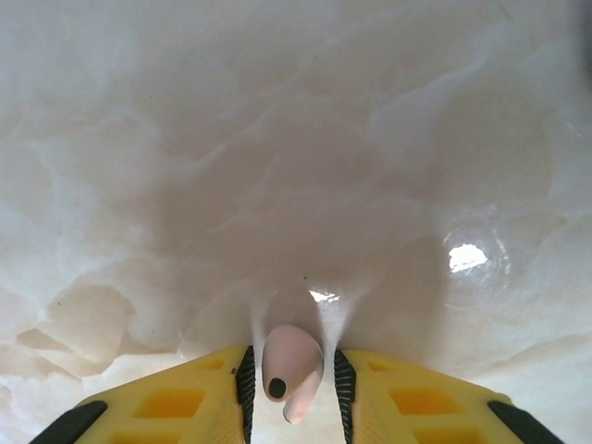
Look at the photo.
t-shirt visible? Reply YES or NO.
NO

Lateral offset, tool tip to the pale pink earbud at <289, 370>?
Maybe 0.2 cm to the left.

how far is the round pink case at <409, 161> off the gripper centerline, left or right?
I can't spot any round pink case.

